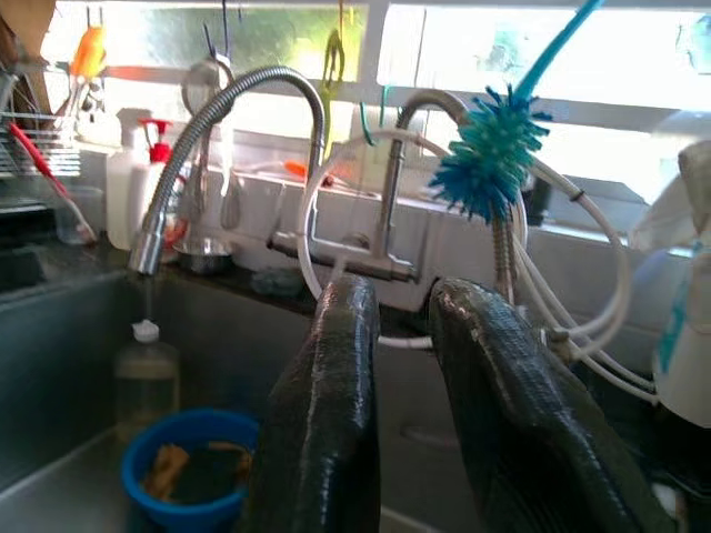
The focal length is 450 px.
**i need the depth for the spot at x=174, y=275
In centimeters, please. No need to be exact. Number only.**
58

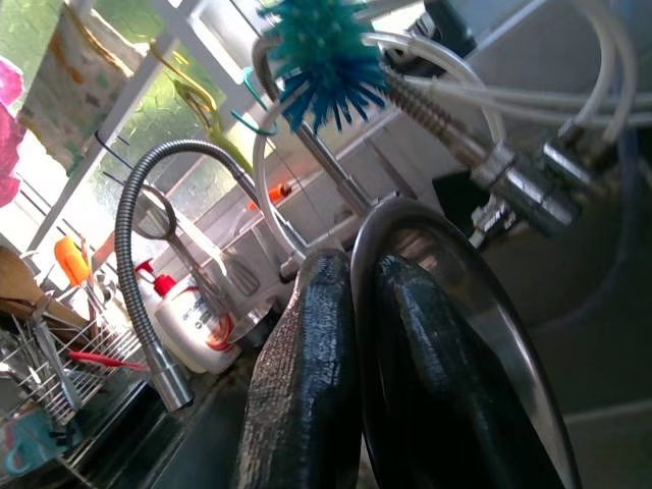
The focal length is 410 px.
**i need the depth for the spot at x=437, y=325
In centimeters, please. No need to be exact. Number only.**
7

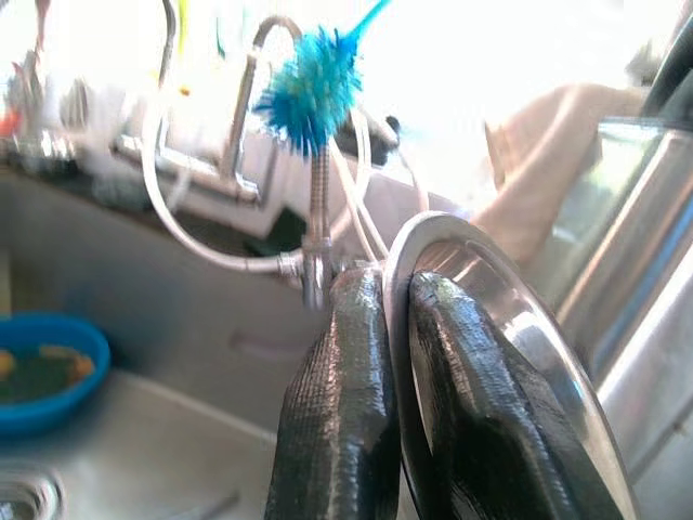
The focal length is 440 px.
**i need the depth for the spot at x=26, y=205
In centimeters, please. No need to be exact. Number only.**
52

